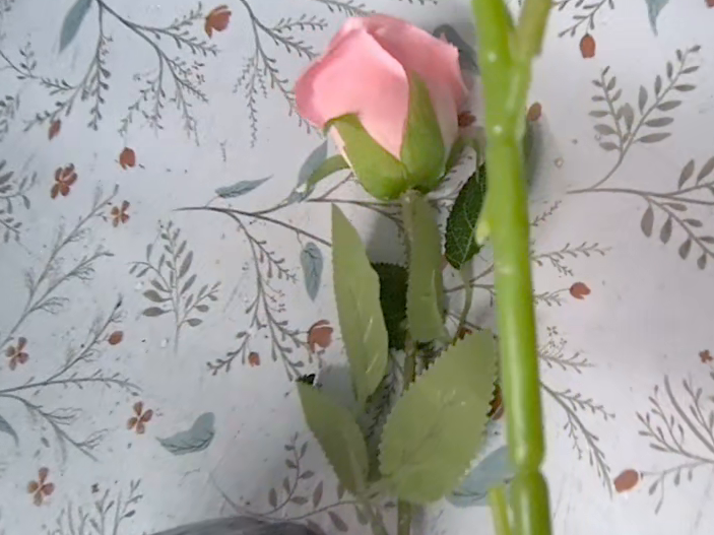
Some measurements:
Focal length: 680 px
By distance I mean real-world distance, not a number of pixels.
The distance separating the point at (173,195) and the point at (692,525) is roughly 258mm.
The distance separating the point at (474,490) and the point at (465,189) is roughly 102mm.
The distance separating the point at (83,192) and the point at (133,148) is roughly 32mm.
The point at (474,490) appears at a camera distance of 228mm.
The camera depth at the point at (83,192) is 376mm.
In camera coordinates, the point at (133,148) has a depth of 366mm.
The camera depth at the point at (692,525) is 186mm.
